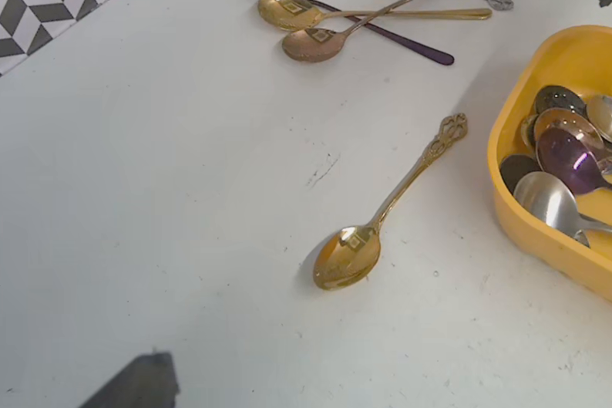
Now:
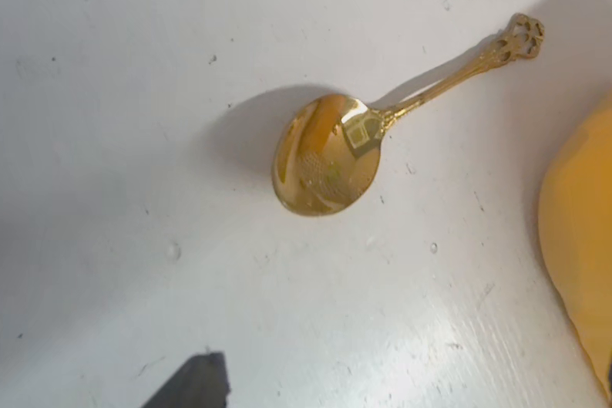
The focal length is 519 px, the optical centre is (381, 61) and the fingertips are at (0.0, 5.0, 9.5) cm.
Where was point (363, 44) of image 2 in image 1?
[354, 196]
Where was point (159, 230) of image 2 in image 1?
[289, 330]
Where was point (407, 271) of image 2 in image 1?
[423, 292]
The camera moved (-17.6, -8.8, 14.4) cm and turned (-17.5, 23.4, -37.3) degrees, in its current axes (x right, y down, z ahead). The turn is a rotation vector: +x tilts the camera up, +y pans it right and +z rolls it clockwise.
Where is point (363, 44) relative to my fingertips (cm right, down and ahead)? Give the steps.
In image 1: (354, 196)
Lens distortion: small
Corrected for the turn = (354, 196) rotated by (17.5, -23.4, 37.3) degrees = (106, -72)
Shift in x = 106 - 363 = -257 px
Pixels from centre = 106 - 381 = -275 px
Depth = (focal length * move right - pixels from centre * move ahead) / shift = (519 * (-17.6) - (-275) * 14.4) / (-257) = (-9134.4 - (-3960)) / (-257) = -5174.4 / (-257) = 20.1 cm
Right of the camera = (x - centre x) * depth / focal length = (363 - 381) * 20.1 / 519 = -0.7 cm
Down from the camera = (y - centre y) * depth / focal length = (44 - 61) * 20.1 / 519 = -0.7 cm
Offset = (right, down, depth) - fingertips = (-0.7, -0.7, 20.1) - (0.0, 5.0, 9.5) = (-0.7, -5.7, 10.6) cm
If I closed now, would that point be between the fingertips? no
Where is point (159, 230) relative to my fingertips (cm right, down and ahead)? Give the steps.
In image 1: (289, 330)
Lens distortion: small, but non-square pixels can throw off triangulation
Depth ~ 15.0 cm
Right of the camera ~ -6.4 cm
Down from the camera ~ 4.6 cm
Offset = (right, down, depth) - fingertips = (-6.4, 4.6, 15.0) - (0.0, 5.0, 9.5) = (-6.4, -0.4, 5.5) cm
If I closed now, would that point be between the fingertips? no
